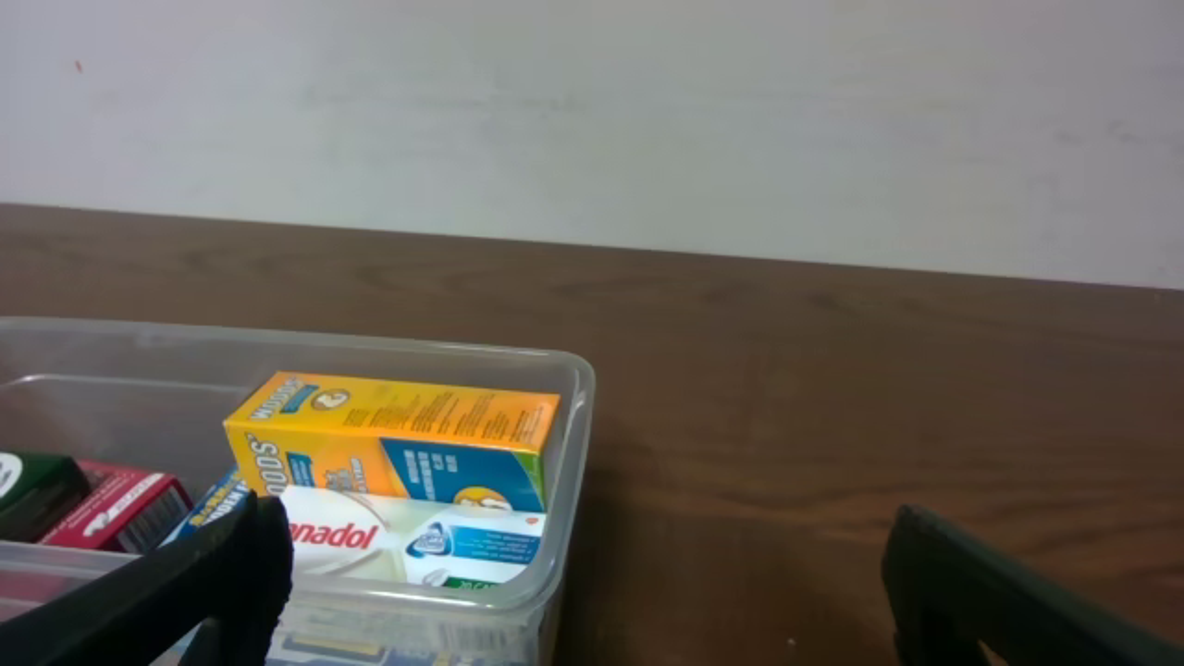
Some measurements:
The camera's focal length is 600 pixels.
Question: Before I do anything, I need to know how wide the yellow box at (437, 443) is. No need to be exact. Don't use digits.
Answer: forty-nine millimetres

